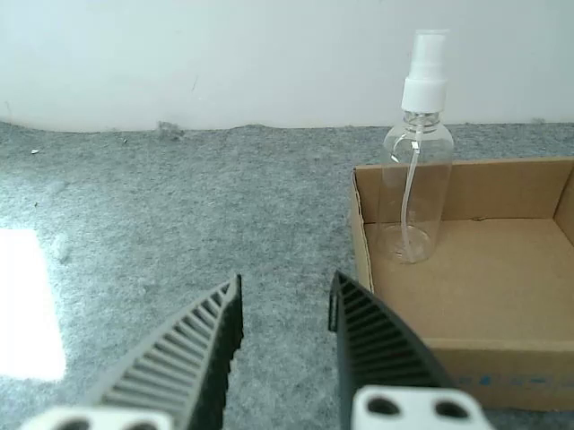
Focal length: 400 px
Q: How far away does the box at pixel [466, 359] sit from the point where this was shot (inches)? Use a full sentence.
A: The estimated depth of the box at pixel [466, 359] from the camera is 7.8in.
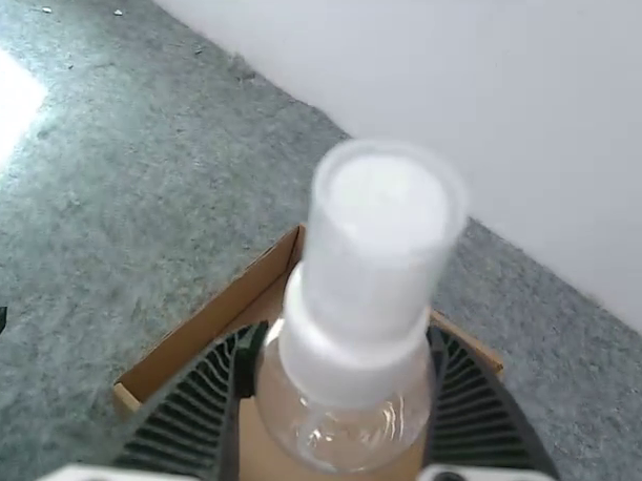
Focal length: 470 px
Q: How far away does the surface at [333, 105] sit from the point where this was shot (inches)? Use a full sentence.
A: The estimated depth of the surface at [333, 105] from the camera is 23.9in.
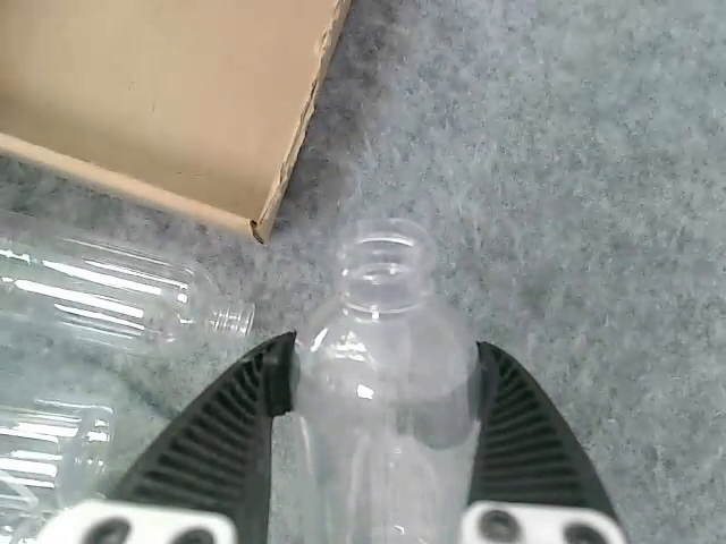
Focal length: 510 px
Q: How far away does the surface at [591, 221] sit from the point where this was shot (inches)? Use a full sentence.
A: The estimated depth of the surface at [591, 221] from the camera is 9.4in.
